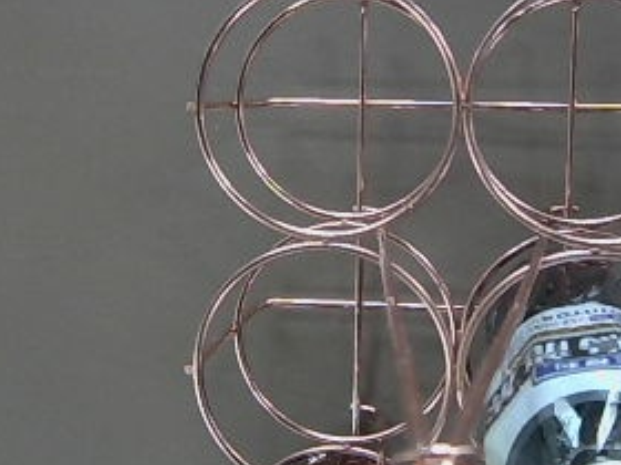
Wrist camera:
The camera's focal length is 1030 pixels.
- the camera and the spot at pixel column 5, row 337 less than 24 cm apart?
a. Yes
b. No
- b
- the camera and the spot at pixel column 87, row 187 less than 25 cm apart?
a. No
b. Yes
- a
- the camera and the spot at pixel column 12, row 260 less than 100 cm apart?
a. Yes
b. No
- a
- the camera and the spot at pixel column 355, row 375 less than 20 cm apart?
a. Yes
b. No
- b
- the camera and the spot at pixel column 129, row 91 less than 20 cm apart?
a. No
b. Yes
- a
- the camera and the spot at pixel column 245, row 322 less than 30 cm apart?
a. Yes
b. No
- b
